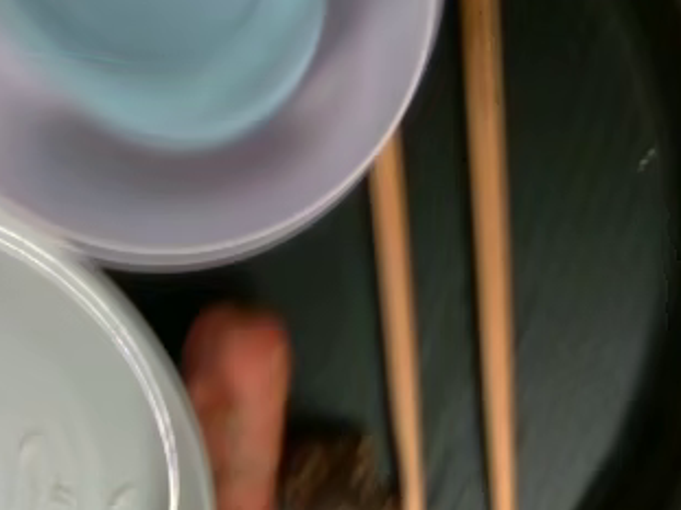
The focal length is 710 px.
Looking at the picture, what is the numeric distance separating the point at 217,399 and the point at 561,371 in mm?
110

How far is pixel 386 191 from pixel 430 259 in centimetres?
2.6

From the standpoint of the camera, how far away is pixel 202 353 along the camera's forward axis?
19.2 cm

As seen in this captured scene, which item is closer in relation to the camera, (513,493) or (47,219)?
(47,219)

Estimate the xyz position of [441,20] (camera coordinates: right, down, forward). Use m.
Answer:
(0.027, -0.064, 0.203)

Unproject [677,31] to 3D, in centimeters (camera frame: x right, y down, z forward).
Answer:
(9.0, -6.0, 20.5)

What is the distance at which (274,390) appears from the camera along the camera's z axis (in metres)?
0.196

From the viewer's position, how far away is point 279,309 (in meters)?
0.216

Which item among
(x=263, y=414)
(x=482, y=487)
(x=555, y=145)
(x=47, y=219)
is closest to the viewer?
(x=47, y=219)

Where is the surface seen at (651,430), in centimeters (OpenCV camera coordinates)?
(9.9, 5.7, 23.4)

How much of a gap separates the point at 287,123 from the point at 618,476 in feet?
0.526

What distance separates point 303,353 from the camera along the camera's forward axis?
0.219 meters

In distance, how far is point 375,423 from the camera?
0.227 meters

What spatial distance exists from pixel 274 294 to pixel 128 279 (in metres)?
0.044

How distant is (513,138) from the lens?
0.214 m

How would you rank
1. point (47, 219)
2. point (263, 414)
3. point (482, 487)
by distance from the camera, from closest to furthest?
point (47, 219) → point (263, 414) → point (482, 487)

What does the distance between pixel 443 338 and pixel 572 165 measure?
0.063m

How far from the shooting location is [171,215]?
17.1 centimetres

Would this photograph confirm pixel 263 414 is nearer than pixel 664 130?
Yes

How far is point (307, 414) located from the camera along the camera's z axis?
0.223 metres

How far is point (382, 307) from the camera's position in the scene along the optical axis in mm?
218

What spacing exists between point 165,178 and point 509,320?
4.47 inches

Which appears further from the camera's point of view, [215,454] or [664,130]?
[664,130]
